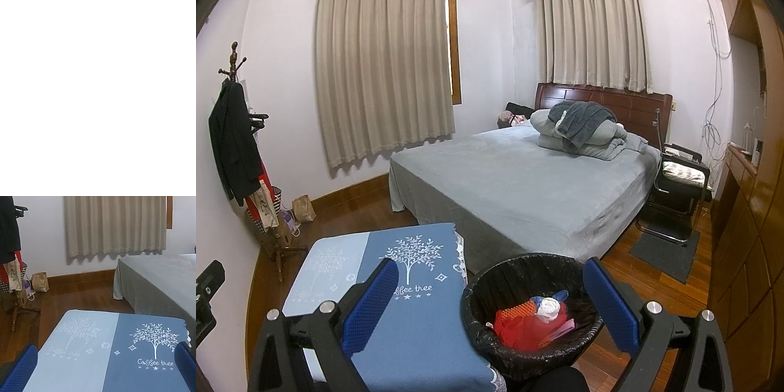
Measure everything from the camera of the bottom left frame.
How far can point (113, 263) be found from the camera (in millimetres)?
2564

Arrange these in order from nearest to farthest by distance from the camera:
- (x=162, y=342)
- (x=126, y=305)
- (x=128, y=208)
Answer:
1. (x=162, y=342)
2. (x=126, y=305)
3. (x=128, y=208)

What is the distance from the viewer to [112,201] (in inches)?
82.56

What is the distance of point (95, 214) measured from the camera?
211.0 cm

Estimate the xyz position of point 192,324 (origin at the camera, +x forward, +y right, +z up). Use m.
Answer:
(0.888, 0.561, -0.186)

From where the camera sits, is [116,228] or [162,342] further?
[116,228]

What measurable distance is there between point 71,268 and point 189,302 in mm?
1811

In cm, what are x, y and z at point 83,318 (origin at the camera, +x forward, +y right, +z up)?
(82.1, -6.9, -12.0)

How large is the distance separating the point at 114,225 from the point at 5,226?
1.54 meters

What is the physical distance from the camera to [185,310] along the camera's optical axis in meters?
0.96

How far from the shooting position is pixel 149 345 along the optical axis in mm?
628

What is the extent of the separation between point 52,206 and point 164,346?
2140mm

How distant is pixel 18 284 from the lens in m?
1.54

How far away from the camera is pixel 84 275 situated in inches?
98.86

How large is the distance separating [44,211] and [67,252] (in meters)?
0.67

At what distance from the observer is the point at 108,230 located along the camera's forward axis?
226.5 centimetres

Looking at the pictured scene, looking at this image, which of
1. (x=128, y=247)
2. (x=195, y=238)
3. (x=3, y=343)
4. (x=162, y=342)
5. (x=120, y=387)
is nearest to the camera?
(x=120, y=387)

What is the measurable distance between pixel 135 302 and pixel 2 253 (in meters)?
1.34

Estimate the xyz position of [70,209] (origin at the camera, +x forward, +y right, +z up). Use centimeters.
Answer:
(203.0, -36.4, 111.0)

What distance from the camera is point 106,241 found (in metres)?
2.32

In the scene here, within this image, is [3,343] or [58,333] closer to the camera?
[58,333]

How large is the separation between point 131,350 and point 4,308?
1.72 m
